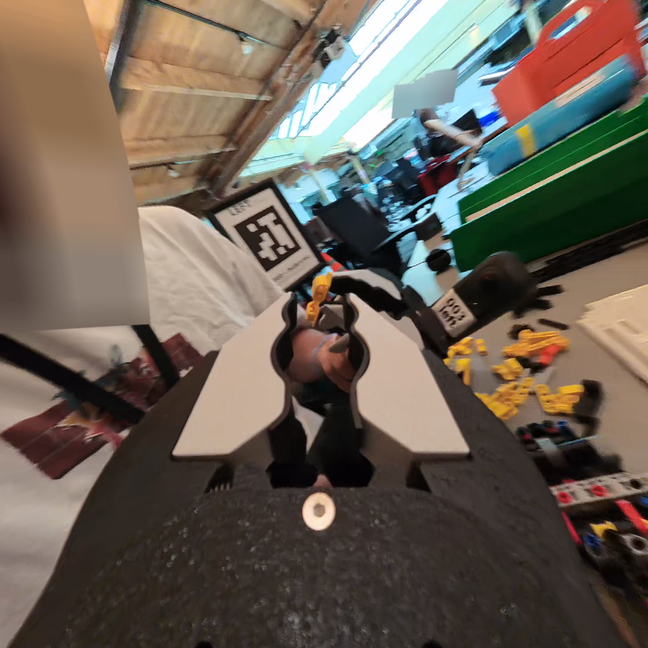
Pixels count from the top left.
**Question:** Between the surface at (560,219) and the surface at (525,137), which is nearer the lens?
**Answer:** the surface at (560,219)

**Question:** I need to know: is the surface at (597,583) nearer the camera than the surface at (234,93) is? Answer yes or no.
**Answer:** yes

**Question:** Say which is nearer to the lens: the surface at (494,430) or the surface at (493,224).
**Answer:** the surface at (494,430)

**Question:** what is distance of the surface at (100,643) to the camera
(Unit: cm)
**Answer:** 3.6 cm

